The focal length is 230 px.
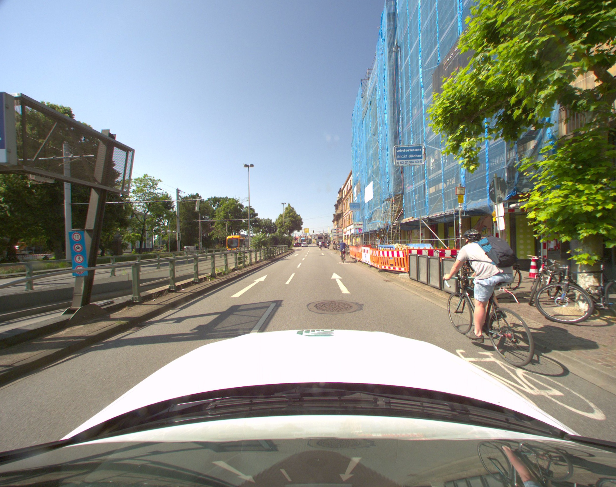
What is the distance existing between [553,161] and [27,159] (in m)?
9.25

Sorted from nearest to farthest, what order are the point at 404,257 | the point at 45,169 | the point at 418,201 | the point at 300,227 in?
the point at 45,169
the point at 404,257
the point at 418,201
the point at 300,227

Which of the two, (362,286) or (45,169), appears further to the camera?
(362,286)

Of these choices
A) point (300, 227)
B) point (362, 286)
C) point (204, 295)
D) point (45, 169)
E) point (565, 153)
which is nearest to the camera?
point (45, 169)

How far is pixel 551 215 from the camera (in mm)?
4481

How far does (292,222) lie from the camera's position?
72.5 metres

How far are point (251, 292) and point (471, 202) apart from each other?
29.2 ft

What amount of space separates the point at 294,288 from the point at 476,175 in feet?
26.0

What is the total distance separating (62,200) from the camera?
2070 centimetres

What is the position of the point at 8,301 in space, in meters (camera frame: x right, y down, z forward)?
(-8.76, 1.69, 6.65)

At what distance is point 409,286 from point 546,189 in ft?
14.0

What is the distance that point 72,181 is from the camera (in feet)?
15.0

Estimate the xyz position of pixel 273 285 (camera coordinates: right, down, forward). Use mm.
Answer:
(-1423, 1591, 8484)

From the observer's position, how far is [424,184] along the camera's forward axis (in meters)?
12.9

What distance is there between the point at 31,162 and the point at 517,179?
11.7 metres

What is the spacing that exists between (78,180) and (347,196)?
51657 millimetres

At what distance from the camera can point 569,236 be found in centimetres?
431

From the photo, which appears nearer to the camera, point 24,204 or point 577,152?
point 577,152

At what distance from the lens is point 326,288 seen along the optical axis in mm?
7670

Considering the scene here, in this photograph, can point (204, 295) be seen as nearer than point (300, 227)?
Yes

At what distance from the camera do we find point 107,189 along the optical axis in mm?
5389

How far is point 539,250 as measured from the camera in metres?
7.37

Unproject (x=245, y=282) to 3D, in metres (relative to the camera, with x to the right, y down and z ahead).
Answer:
(-2.76, 1.66, 9.56)
